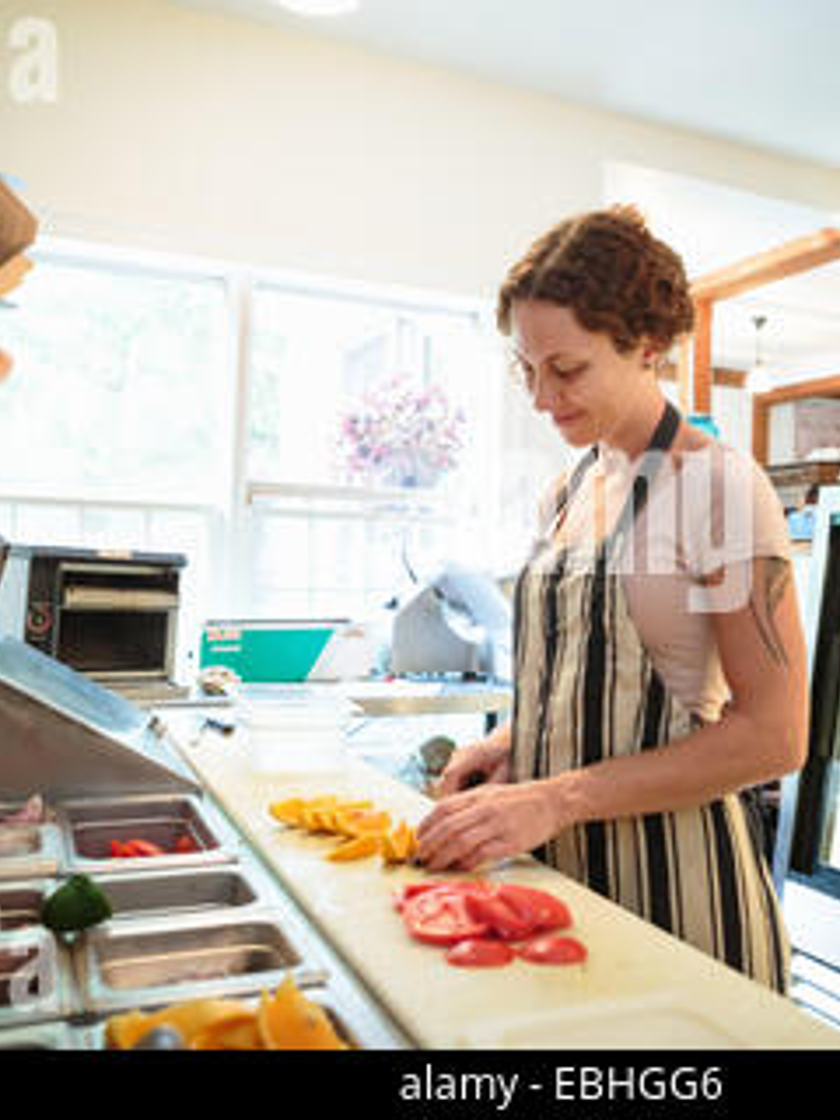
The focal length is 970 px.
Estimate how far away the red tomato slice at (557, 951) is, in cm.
88.0
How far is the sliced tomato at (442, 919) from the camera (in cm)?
93.2
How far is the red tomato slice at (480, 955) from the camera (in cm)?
86.2
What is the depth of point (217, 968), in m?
0.926
